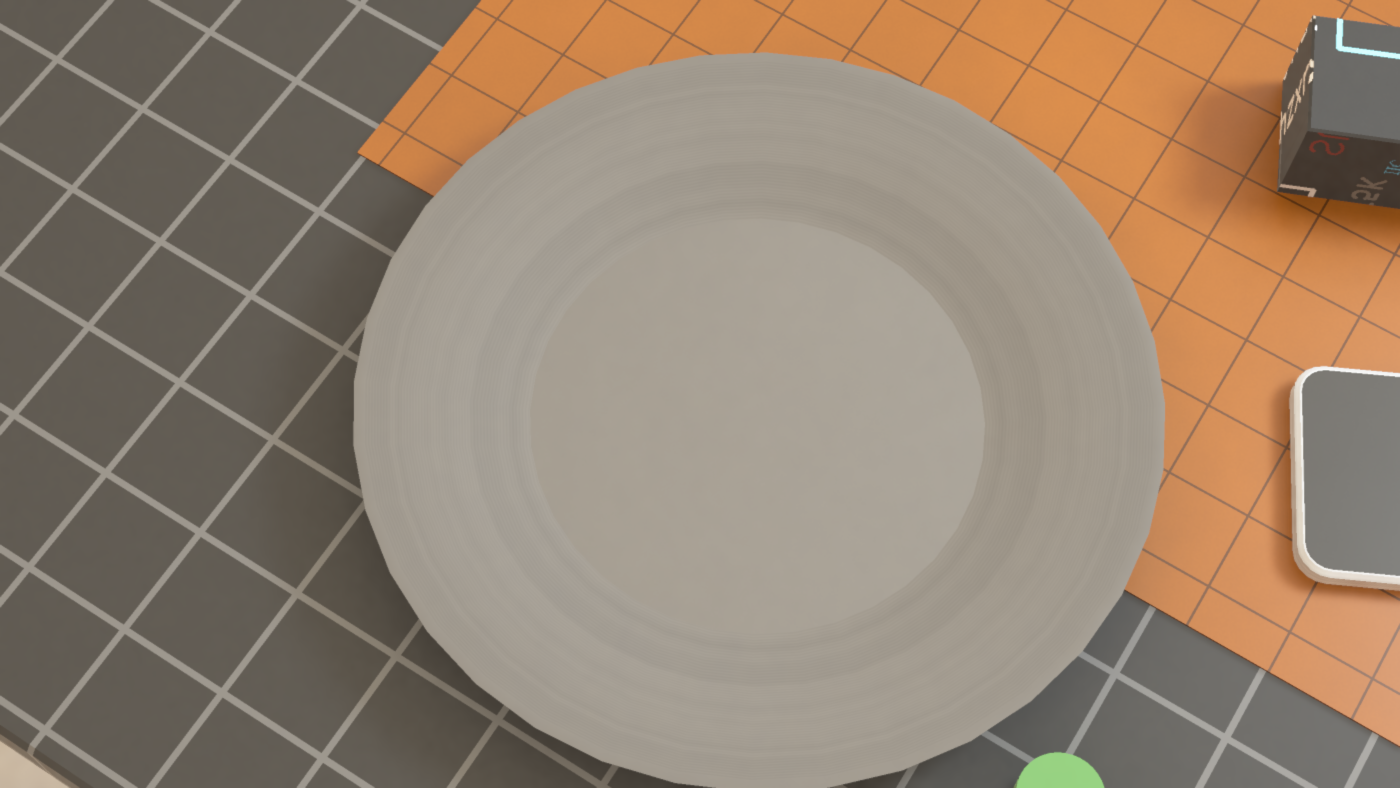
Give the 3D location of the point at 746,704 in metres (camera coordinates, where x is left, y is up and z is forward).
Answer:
(-0.013, -0.087, 0.602)

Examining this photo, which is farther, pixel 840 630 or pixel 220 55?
pixel 220 55

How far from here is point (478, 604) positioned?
609 millimetres

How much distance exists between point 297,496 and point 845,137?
0.205 meters

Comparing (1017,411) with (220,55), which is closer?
(1017,411)

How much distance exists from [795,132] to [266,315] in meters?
0.176

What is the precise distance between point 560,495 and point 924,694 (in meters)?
0.124

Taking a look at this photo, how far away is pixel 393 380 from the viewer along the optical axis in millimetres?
636

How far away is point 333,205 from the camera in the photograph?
26.92 inches

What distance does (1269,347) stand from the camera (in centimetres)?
66.4

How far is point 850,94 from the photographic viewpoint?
680mm

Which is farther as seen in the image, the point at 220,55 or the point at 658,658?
the point at 220,55

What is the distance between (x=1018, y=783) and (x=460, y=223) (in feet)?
0.784

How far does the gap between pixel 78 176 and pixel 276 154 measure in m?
0.064

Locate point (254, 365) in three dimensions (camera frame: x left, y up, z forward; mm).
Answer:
(138, 9, 660)

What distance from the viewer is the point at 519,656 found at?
60.2 centimetres

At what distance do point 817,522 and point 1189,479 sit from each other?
11.4cm

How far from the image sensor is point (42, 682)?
0.616 m

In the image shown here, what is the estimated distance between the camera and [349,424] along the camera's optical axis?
2.137ft

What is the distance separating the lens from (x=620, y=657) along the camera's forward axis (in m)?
0.609

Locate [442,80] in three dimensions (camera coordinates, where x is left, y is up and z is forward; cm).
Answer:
(8.5, 10.3, 70.3)
